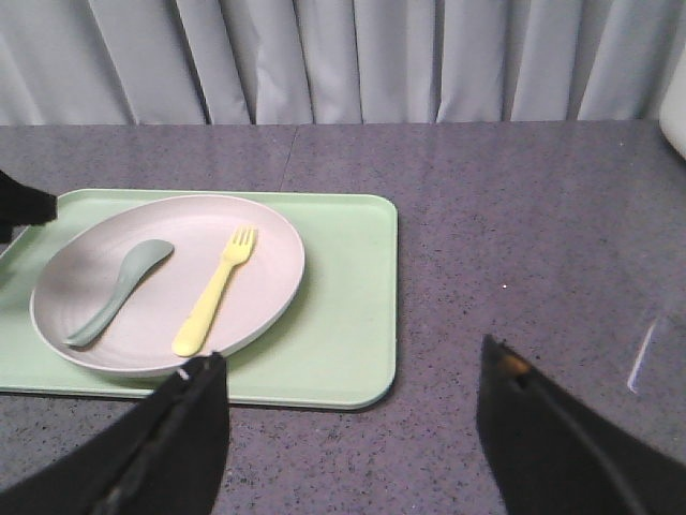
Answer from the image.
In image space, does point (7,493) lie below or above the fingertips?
below
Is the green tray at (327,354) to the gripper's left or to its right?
left
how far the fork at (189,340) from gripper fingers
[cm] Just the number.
33.3
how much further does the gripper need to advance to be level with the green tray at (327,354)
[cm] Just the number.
25.6
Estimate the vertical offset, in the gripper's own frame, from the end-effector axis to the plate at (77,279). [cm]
down by 12.3
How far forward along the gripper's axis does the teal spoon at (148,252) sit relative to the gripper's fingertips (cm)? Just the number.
35.6
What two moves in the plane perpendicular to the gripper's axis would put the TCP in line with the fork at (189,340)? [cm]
left by 12.5 / down by 14.9
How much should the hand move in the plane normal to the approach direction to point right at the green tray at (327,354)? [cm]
left by 1.4 / down by 15.3
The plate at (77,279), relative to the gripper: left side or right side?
left
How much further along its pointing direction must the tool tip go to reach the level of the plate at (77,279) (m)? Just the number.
0.332
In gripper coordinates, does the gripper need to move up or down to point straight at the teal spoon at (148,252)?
down
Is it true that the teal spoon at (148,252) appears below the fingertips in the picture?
no
